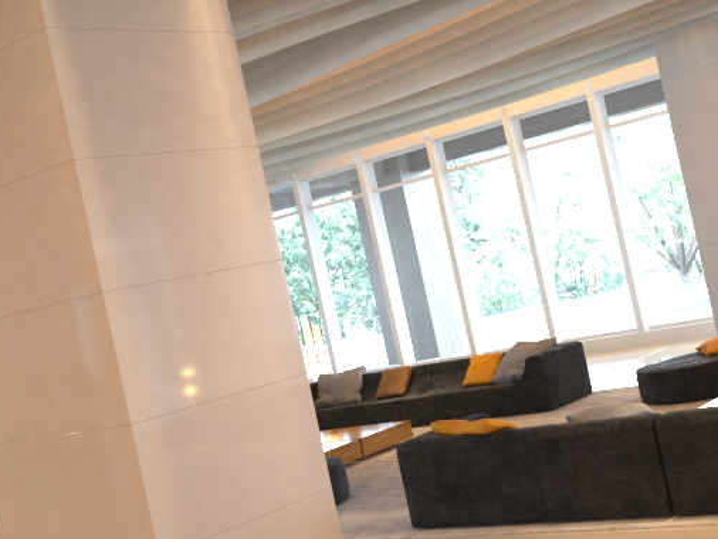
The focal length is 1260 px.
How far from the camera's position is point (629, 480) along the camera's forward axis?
714cm

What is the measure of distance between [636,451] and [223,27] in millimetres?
3275

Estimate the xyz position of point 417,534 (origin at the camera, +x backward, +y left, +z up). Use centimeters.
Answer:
(-804, -38, -169)

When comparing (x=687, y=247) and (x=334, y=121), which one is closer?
(x=334, y=121)

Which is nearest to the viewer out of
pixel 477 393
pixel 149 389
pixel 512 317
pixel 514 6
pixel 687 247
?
pixel 149 389

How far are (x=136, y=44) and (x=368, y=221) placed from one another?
1374cm

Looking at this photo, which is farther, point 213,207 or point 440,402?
point 440,402

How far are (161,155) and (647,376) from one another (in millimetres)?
6426

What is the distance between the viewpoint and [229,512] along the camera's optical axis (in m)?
6.15

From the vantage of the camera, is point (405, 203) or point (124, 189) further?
point (405, 203)

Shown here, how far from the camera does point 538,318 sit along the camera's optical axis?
18.2 meters

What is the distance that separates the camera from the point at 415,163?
19.2m

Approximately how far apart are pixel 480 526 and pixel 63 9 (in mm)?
4055

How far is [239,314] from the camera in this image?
6.44m

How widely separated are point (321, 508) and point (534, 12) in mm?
6236

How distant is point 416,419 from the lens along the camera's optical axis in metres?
13.4

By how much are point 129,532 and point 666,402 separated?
21.4ft

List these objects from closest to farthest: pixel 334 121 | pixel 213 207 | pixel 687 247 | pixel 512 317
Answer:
pixel 213 207, pixel 334 121, pixel 687 247, pixel 512 317

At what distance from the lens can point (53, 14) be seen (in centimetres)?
585

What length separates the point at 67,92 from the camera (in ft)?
19.1

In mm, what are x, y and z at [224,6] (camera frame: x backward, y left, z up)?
(-6754, 721, 1414)

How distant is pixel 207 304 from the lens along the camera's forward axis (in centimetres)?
628

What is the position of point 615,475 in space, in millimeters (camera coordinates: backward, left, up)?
(-7189, -1461, -1178)
